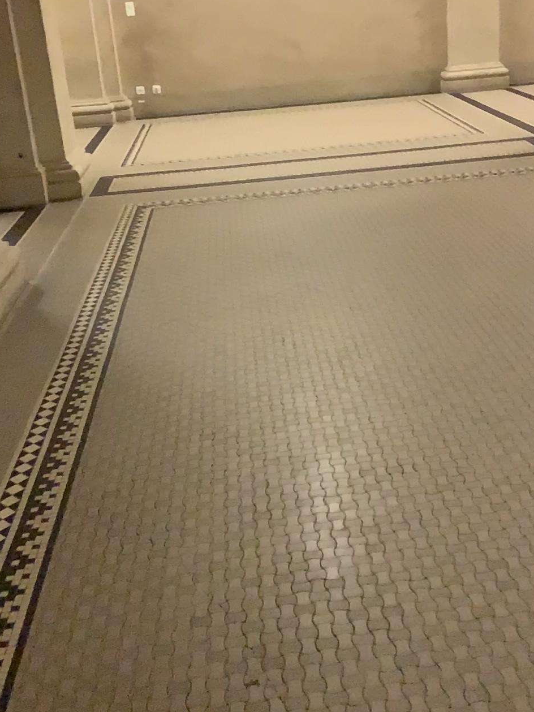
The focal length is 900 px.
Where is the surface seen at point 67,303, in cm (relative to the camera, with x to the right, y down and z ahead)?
(-93, -24, 420)

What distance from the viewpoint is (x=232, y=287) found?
4.24 m

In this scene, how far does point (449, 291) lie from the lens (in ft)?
12.9

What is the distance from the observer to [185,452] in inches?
112

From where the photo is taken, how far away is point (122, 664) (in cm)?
201

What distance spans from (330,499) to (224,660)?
652mm

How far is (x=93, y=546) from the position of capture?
2428 mm

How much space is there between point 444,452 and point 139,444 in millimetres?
961

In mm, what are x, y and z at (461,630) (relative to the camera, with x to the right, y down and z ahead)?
(421, 591, 1993)

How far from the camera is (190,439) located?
292 centimetres

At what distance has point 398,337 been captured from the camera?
3.50m

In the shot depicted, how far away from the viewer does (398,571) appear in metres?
2.20

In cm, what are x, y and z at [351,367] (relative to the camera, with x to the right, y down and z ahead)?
(31, 4, 329)

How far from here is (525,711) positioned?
5.84 feet
